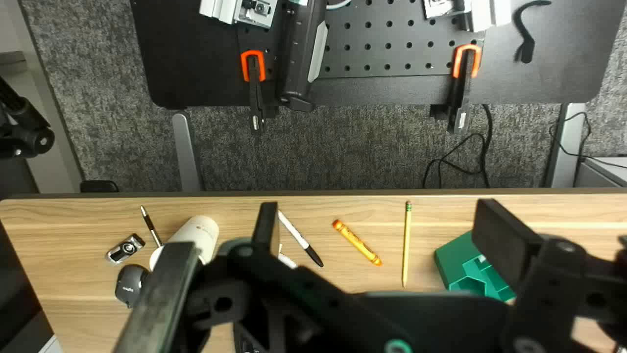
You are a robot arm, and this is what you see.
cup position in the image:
<196, 232>
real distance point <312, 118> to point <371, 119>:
21.1 cm
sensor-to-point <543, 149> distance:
127.3 cm
